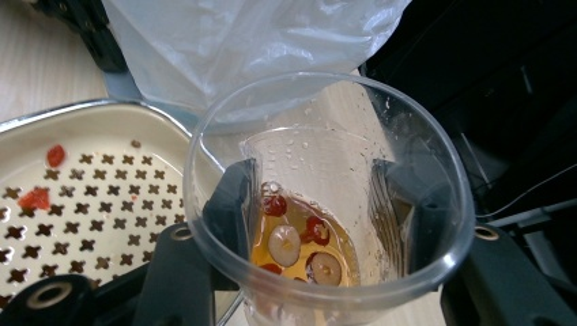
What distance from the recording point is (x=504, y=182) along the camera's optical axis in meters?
1.847

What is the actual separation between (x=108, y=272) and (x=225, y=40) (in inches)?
6.39

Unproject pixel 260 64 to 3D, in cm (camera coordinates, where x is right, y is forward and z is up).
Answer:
(-2.0, 22.5, 7.6)

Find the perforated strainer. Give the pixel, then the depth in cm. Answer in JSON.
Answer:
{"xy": [82, 197], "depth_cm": 16.1}

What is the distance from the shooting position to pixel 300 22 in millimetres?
211

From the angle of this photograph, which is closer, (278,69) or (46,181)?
(46,181)

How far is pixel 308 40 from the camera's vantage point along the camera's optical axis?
0.222 meters

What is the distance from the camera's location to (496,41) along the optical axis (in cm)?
128.8

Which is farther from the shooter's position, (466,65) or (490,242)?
(466,65)

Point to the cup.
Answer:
[327,204]

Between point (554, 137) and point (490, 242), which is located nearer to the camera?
point (490, 242)

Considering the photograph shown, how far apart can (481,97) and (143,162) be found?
1.713 meters

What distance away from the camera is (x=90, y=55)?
0.316 metres

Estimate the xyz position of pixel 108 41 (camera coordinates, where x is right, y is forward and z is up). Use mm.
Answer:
(-173, 283, 119)

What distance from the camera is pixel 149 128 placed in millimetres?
185

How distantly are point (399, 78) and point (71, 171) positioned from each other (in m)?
1.769

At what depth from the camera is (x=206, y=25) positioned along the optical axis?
0.671 ft

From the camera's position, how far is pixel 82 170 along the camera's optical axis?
0.544ft

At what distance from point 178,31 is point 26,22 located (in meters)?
0.207
